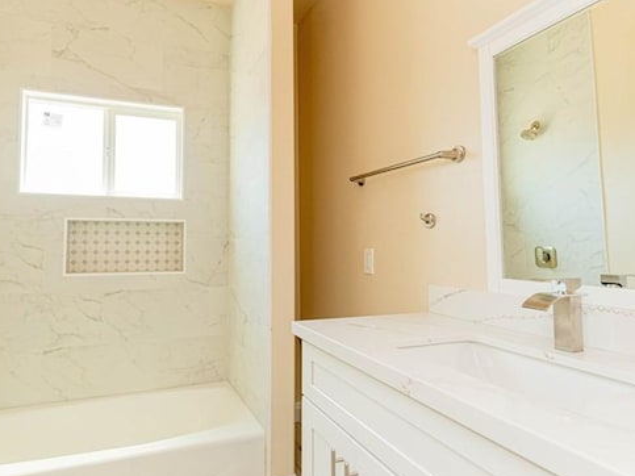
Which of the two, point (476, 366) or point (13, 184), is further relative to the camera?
point (13, 184)

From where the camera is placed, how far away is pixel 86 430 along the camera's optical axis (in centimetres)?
190

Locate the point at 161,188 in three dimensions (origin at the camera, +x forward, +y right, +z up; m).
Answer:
(2.26, -0.93, 0.29)

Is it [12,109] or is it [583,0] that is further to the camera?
[12,109]

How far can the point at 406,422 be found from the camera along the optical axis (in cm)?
77

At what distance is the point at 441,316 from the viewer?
1.46 m

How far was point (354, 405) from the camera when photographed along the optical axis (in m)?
0.93

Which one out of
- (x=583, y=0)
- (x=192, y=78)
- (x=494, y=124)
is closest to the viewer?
(x=583, y=0)

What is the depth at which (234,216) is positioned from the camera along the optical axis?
2211mm

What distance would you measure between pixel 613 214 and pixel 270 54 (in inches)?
53.2

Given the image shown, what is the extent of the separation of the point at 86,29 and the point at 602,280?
99.6 inches

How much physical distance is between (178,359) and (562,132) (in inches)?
80.7

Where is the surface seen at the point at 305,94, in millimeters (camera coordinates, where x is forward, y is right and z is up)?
(2652, -88, 972)

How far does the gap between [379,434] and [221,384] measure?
163cm

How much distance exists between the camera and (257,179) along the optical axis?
1.84m

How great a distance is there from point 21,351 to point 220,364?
1018mm

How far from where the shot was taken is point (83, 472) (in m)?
1.41

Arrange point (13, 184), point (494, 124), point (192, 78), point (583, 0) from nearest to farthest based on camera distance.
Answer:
1. point (583, 0)
2. point (494, 124)
3. point (13, 184)
4. point (192, 78)

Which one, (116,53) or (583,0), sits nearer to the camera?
(583,0)

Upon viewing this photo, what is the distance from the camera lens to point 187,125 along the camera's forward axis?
2.25 meters

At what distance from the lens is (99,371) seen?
6.66 feet

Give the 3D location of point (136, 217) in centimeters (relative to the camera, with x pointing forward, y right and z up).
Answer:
(212, -101, 11)

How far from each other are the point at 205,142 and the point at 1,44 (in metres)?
1.12
